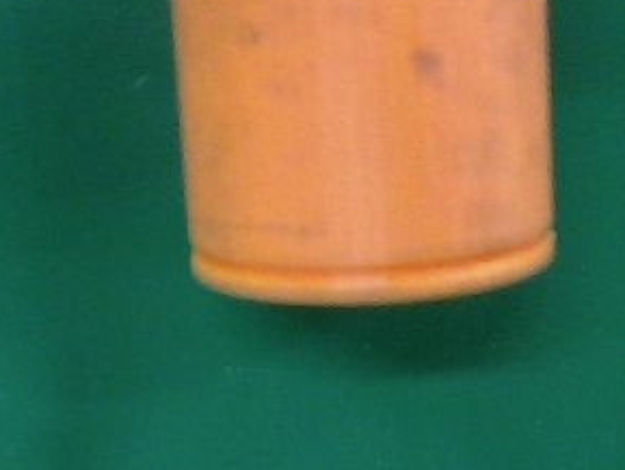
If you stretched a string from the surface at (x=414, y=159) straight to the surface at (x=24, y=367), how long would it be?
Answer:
Roughly 6.9 centimeters in a straight line.
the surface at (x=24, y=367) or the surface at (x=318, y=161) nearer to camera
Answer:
I'd say the surface at (x=318, y=161).
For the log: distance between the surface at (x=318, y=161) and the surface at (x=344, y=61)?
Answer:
It comes to 1.2 centimeters.
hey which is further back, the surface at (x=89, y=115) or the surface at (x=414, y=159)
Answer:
the surface at (x=89, y=115)
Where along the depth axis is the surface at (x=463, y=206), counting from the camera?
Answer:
Approximately 11.7 centimeters.
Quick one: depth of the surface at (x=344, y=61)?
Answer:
Estimated at 11.2 centimeters.
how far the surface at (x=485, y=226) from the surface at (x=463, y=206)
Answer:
approx 0.4 centimeters
